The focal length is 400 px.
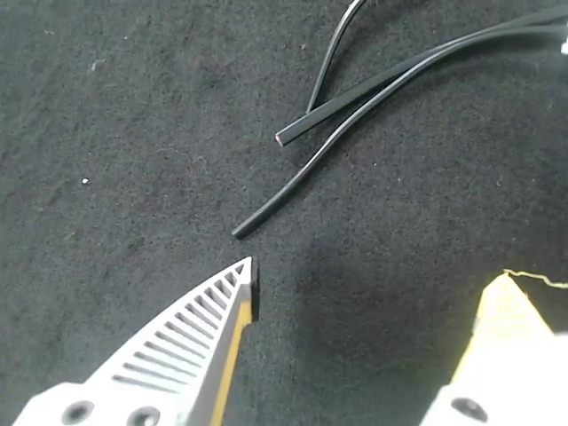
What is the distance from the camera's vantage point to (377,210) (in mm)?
145

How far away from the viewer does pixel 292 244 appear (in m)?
0.149

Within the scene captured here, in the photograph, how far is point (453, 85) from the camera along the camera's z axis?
0.481 feet

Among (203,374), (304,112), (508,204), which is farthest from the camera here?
(304,112)

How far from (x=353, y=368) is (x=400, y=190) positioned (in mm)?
64

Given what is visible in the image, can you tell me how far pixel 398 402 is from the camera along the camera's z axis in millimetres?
133

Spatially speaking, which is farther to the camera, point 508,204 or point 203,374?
point 508,204

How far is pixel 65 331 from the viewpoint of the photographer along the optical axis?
159mm

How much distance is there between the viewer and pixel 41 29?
190mm

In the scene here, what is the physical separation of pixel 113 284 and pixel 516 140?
0.516ft

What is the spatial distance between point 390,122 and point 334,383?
0.310ft

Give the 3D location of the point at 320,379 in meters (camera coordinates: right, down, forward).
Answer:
(0.016, 0.058, 0.138)

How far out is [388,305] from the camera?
0.138 m

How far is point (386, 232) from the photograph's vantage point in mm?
143

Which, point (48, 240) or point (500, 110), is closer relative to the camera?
point (500, 110)

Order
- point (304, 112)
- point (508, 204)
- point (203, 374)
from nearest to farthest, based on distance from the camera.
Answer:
point (203, 374)
point (508, 204)
point (304, 112)

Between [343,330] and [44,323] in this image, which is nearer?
[343,330]

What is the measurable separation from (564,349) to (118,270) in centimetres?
14.4

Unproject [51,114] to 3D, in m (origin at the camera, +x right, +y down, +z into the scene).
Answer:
(-0.100, -0.041, 0.180)

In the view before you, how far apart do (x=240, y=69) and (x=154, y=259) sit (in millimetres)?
84

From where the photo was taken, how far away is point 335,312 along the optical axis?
0.141 meters

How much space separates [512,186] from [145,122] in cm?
14.2

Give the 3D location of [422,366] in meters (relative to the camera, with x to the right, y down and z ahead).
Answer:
(0.048, 0.052, 0.133)
